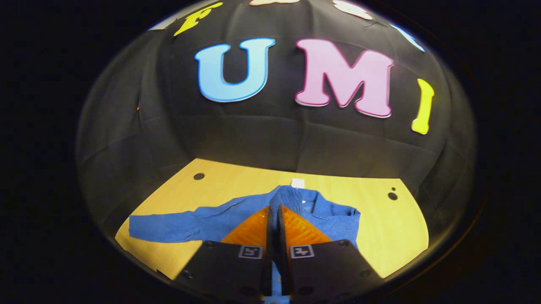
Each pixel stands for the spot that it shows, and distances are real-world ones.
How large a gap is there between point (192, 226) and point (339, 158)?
0.605 meters

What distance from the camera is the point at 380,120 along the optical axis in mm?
386

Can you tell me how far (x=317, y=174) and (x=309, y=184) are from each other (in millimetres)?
95

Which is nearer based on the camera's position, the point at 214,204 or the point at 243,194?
the point at 214,204

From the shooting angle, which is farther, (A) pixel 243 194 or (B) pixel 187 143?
(B) pixel 187 143

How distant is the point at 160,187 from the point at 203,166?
26.3cm

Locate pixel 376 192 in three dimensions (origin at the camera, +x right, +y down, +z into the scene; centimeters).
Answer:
(45.0, 17.8, 43.9)

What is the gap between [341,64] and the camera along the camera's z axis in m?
0.311

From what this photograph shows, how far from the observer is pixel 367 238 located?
0.803 feet

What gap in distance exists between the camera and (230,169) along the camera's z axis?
1.986 feet

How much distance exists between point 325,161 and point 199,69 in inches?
28.13

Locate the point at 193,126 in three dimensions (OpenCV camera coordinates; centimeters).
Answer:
(-38.4, -16.7, 56.3)

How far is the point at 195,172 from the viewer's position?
56.6cm

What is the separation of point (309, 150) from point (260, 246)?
504mm

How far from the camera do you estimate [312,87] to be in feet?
1.296

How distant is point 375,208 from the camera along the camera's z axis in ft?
1.160

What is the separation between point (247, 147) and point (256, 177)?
0.494ft

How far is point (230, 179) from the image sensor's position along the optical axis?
1.762ft

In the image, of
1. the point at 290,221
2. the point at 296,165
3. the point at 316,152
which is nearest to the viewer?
the point at 290,221

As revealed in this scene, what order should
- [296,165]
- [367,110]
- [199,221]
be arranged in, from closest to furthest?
[199,221] < [367,110] < [296,165]

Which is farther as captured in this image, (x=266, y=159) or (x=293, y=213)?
(x=266, y=159)

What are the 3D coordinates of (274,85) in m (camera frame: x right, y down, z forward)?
(0.008, -0.282, 0.419)

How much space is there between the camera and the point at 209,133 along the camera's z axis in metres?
0.575
